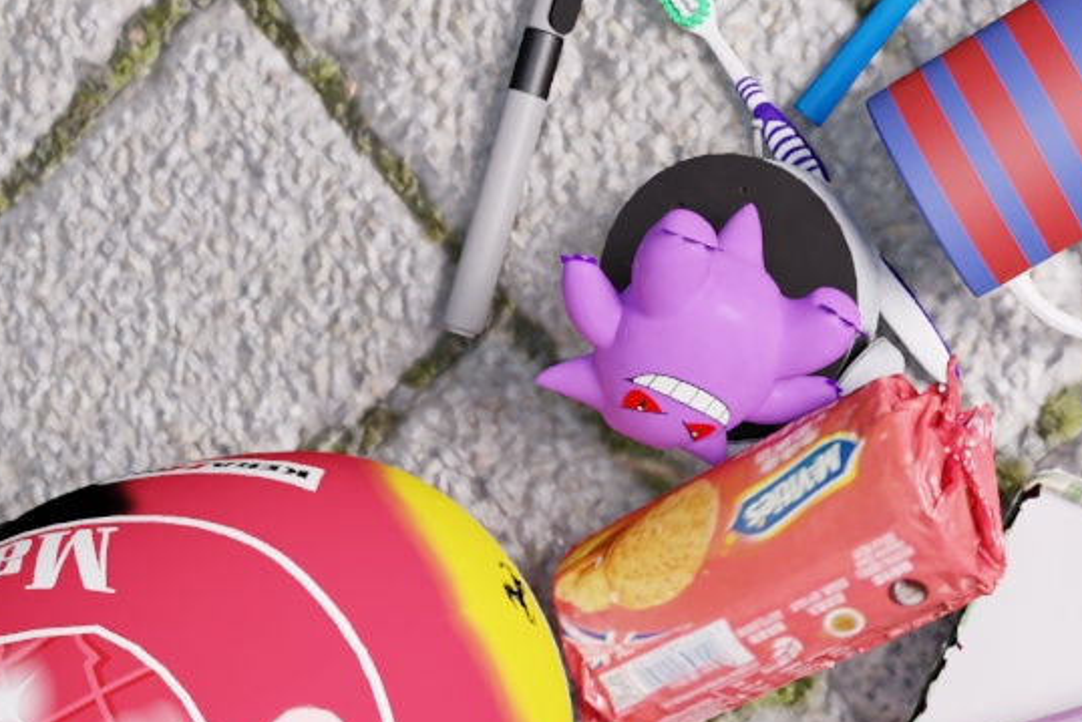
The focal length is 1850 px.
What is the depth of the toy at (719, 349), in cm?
59.3
